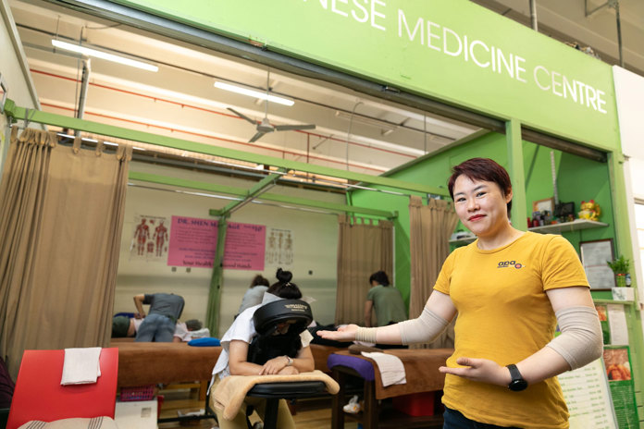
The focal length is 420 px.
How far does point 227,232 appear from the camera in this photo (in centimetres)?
703

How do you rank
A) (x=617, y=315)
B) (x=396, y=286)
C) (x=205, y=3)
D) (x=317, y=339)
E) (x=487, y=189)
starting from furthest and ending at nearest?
(x=396, y=286)
(x=317, y=339)
(x=617, y=315)
(x=205, y=3)
(x=487, y=189)

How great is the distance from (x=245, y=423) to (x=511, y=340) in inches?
62.5

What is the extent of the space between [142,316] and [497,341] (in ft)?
17.8

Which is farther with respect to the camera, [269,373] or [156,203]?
[156,203]

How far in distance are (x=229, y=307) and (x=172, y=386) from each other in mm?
2185

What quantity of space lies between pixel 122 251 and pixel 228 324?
2020 mm

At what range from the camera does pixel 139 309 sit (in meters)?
5.34

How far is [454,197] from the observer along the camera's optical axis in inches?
50.4

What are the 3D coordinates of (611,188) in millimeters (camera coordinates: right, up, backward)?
(2444, 223, -3566)

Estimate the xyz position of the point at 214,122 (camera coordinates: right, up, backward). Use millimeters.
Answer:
(-2093, 1788, -8195)

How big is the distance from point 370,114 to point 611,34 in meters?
3.98

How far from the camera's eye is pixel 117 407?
3125mm

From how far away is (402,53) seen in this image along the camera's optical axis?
2.67 meters

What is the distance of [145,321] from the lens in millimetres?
4727

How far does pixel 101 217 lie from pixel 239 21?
1.76m

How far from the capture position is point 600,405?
240cm

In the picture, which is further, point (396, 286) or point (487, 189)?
point (396, 286)

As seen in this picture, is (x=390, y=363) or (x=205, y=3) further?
(x=390, y=363)

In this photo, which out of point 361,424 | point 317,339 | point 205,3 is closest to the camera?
point 205,3

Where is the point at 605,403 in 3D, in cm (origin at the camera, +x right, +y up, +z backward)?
(163, -109, -242)

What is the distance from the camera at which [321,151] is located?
9352 mm

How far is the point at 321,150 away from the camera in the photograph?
935cm
